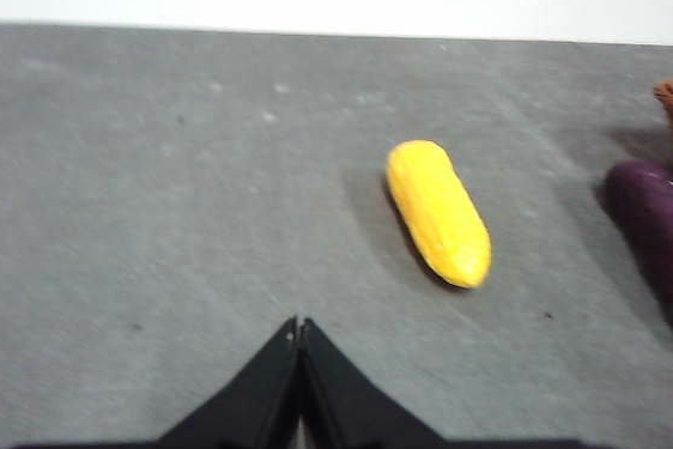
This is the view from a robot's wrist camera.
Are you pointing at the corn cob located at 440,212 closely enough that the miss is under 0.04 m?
no
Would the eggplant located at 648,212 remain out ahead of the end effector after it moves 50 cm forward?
no
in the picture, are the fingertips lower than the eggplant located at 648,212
yes
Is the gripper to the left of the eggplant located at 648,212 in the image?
yes
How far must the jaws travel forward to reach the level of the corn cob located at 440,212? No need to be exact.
7 in
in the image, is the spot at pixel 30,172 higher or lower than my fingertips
higher
